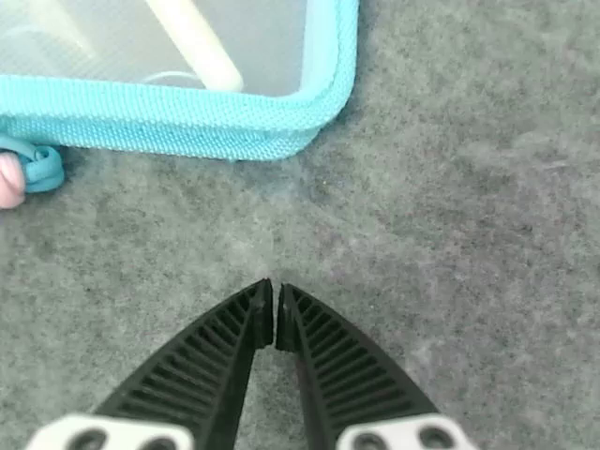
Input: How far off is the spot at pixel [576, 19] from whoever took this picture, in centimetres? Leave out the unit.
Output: 15.5
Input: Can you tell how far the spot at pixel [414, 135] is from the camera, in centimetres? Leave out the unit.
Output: 14.5
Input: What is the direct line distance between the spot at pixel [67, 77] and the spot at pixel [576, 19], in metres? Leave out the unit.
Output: 0.180
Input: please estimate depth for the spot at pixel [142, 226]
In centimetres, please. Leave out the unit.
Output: 13.6
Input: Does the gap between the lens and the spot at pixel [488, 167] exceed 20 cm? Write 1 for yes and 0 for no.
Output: 0
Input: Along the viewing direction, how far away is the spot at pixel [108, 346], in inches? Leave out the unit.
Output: 5.2
